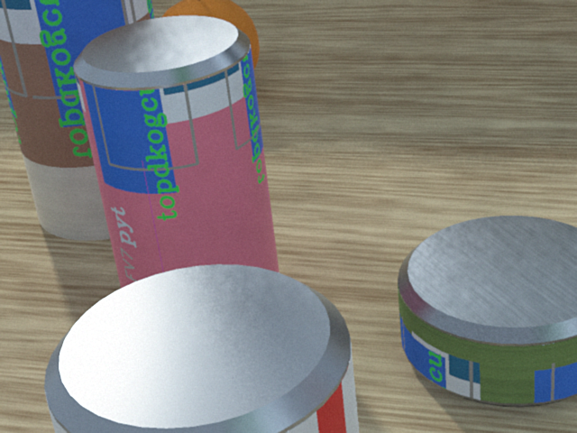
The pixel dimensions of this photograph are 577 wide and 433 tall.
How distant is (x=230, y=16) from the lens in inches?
24.64

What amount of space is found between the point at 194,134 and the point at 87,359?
164mm

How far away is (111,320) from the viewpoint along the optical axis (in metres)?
0.23

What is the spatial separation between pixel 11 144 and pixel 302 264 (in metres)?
0.24

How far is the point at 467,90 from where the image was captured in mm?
627

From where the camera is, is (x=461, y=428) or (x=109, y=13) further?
(x=109, y=13)

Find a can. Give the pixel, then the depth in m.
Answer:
(178, 145), 0.376 m

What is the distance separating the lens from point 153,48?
0.39 metres

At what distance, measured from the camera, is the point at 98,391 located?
0.700 feet

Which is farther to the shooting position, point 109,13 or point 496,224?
point 109,13

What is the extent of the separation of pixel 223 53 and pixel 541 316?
145 mm

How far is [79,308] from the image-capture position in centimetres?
46.5

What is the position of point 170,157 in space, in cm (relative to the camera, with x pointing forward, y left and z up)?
(37.8, 4.2, 2.1)

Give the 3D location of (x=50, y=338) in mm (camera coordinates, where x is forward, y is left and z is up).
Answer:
(447, 100, -52)

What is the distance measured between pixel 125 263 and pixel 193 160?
0.06 metres

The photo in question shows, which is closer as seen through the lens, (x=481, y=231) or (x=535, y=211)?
(x=481, y=231)

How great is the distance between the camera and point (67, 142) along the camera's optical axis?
0.49 meters

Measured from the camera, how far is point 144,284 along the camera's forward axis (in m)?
0.25
